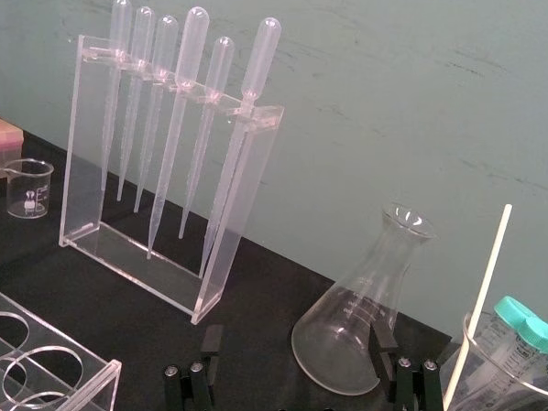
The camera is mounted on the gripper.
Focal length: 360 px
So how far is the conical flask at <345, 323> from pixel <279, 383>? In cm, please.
Roughly 7.1 cm.
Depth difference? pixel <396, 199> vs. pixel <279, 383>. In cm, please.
Roughly 34.7 cm.
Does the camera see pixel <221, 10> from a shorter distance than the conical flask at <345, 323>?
No.
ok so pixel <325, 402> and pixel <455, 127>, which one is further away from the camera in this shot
Pixel <455, 127>.
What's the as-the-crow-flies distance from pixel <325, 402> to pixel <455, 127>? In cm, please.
Roughly 46.7 cm.
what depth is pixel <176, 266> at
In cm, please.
Roughly 35.5 cm.
